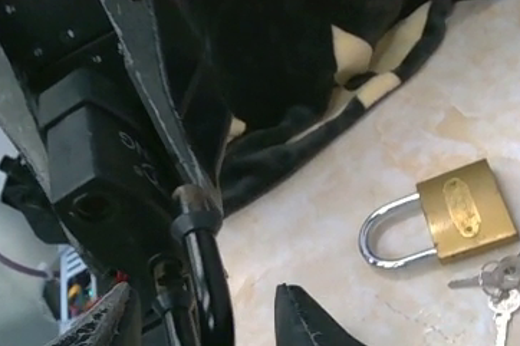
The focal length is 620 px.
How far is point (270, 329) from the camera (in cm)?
45.1
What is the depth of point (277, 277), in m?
0.476
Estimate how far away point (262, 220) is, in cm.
51.9
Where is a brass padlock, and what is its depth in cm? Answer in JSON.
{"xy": [467, 216], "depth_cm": 40.4}
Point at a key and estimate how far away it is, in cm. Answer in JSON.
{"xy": [504, 305], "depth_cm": 37.2}
